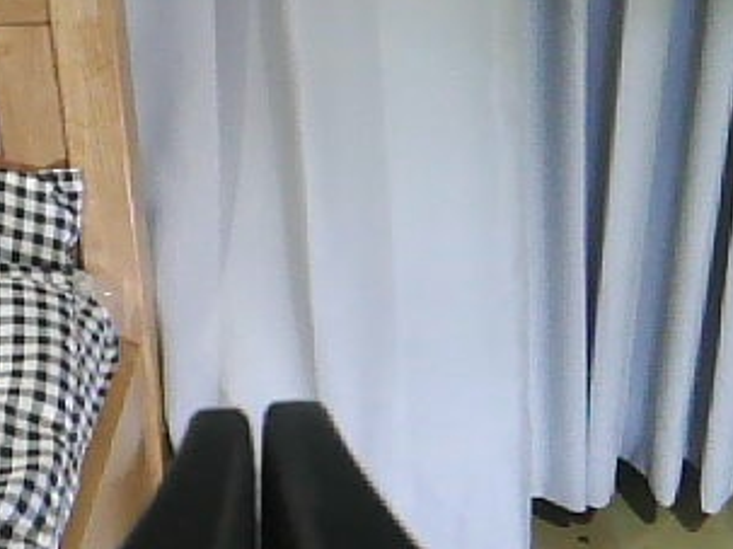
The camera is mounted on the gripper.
> From where the camera stands, is pixel (6, 484) or pixel (39, 18) closer? Return JSON.
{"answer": "pixel (6, 484)"}
> What's the distance to pixel (27, 233) from the camera position (mm)? Return JSON.
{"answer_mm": 1120}
> Q: distance between pixel (272, 204) and pixel (39, 18) (mm)? Return JSON.
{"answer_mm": 311}
> What is the depth value of pixel (337, 165) (mm)? Return JSON.
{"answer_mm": 1221}
> How far apart, point to point, are pixel (337, 165) and pixel (356, 192) (mm)? Return JSON.
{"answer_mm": 39}
